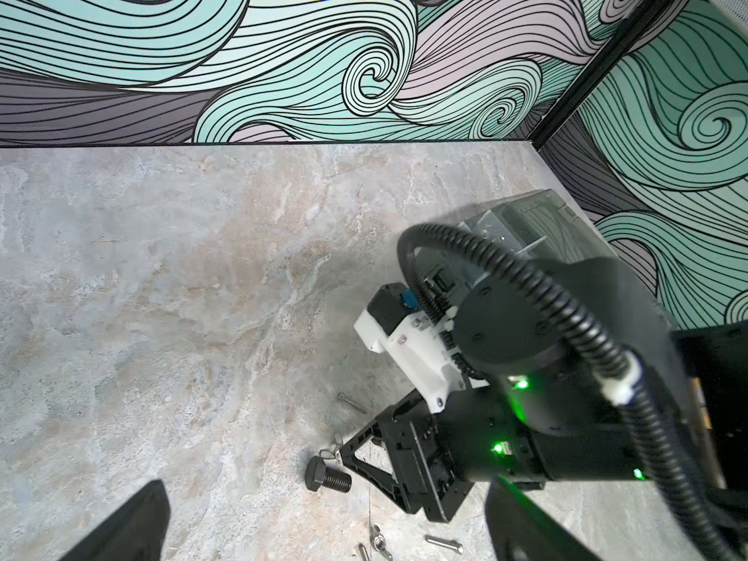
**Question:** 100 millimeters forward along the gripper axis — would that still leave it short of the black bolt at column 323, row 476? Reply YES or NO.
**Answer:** YES

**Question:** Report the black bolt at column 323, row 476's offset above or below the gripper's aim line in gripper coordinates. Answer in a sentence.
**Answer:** Go 174 millimeters down.

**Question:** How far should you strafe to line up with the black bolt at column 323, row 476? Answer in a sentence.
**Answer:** I'd say 5 millimeters to the left.

